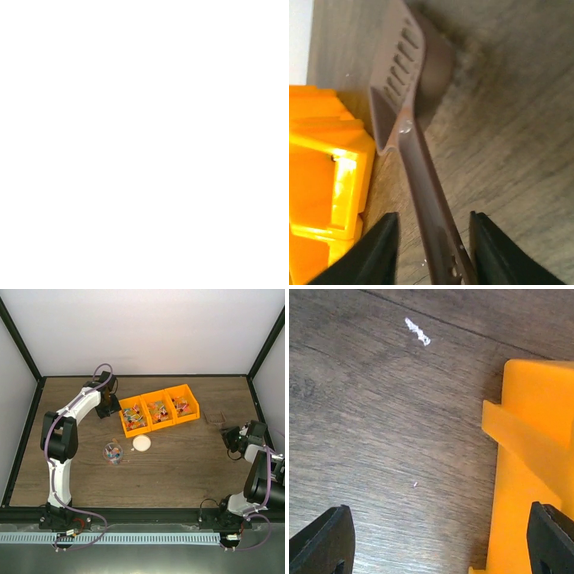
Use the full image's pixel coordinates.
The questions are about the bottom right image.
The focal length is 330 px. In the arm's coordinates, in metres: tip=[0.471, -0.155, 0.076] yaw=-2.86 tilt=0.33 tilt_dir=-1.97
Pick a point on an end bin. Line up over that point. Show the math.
End bin: pixel (538, 452)
Where the gripper would land: (413, 453)
Gap right in the image ≈ 0.035 m
Gap up in the image ≈ 0.015 m
Image right, in the arm's axes = (cos(yaw), sin(yaw)) = (cos(-2.86), sin(-2.86)) = (-0.961, -0.278)
Image up, in the arm's axes = (-sin(yaw), cos(yaw)) = (0.278, -0.961)
Move = gap right * image right + gap up * image up = 0.035 * (-0.961, -0.278) + 0.015 * (0.278, -0.961) = (-0.029, -0.024) m
Goal = tip + move = (0.471, -0.155) + (-0.029, -0.024) = (0.442, -0.179) m
Distance to move = sqrt((-0.029)^2 + (-0.024)^2) = 0.038 m
Lined up already (within 0.02 m)? 0.038 >= 0.02, so no
